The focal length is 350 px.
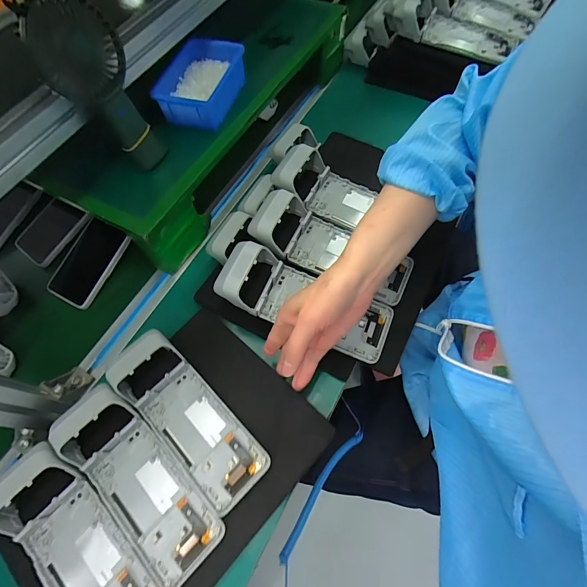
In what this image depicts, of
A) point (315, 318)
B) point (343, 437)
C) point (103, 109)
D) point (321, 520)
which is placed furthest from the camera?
point (321, 520)

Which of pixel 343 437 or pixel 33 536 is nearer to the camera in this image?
pixel 33 536

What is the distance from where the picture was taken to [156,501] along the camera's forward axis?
39.2 cm

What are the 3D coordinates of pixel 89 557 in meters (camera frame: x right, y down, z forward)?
(-0.216, 0.281, 0.370)

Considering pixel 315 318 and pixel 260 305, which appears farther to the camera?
pixel 260 305

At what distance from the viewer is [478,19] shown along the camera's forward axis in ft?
1.95

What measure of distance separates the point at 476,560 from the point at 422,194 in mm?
341

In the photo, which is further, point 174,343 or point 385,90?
point 385,90

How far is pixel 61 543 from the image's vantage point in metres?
0.38

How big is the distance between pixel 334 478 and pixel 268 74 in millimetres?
691

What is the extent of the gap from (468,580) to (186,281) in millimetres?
478

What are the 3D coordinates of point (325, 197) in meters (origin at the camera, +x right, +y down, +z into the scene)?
(0.049, -0.146, 0.529)

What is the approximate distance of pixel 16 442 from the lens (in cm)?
43.3

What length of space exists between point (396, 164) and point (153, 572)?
50.1 cm

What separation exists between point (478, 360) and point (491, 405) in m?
0.08

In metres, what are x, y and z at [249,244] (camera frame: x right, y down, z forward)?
(-0.059, -0.064, 0.459)

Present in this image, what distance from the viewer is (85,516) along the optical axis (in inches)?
15.16

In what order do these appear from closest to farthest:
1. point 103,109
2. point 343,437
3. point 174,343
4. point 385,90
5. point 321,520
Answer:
1. point 103,109
2. point 174,343
3. point 343,437
4. point 385,90
5. point 321,520

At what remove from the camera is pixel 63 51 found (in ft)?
1.19

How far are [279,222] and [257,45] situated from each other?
346mm

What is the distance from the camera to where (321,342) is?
39.6 cm

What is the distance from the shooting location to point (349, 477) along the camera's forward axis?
552 mm

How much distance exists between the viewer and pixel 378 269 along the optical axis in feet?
1.16
